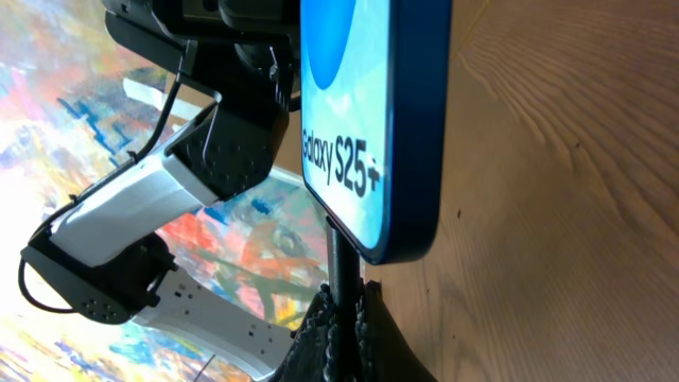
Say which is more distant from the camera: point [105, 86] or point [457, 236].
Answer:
Point [105, 86].
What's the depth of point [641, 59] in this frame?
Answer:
About 0.311 m.
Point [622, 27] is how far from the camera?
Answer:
About 0.346 m.
